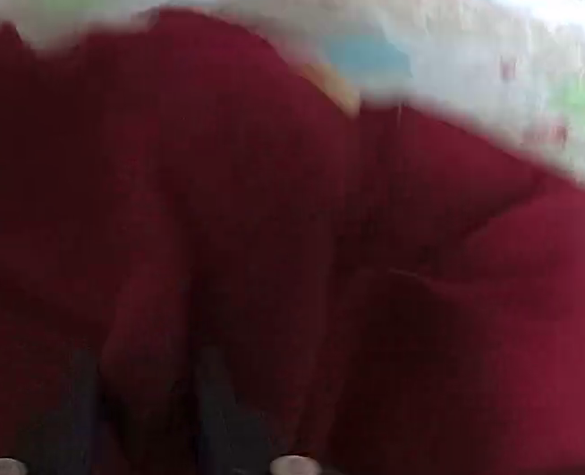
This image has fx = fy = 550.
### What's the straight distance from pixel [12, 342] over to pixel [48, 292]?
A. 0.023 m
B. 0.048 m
A. 0.023 m

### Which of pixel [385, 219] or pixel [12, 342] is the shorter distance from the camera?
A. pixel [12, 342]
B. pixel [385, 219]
A. pixel [12, 342]

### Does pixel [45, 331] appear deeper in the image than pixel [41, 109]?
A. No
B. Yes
A. No

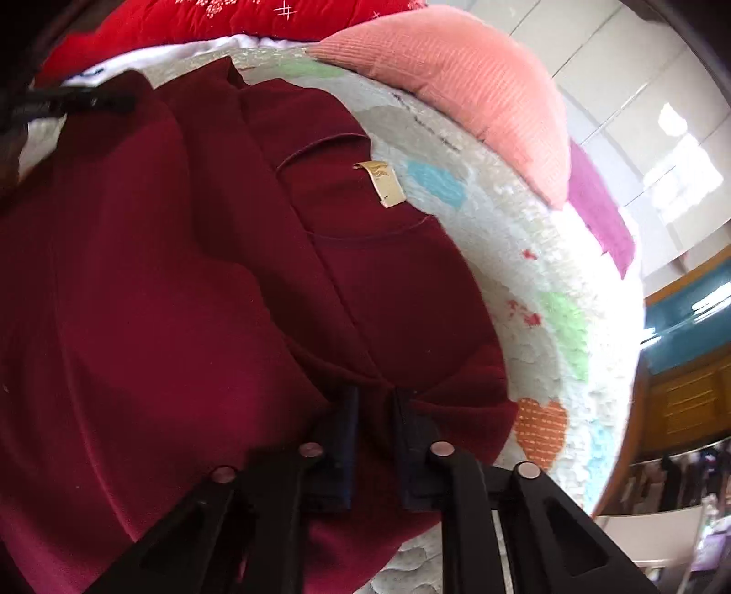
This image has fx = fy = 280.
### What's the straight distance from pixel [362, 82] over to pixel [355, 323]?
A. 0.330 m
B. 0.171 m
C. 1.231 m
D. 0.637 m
A. 0.330 m

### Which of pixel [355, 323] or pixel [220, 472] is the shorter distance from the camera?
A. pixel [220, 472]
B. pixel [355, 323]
A. pixel [220, 472]

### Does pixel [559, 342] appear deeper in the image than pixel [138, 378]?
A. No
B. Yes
B. Yes

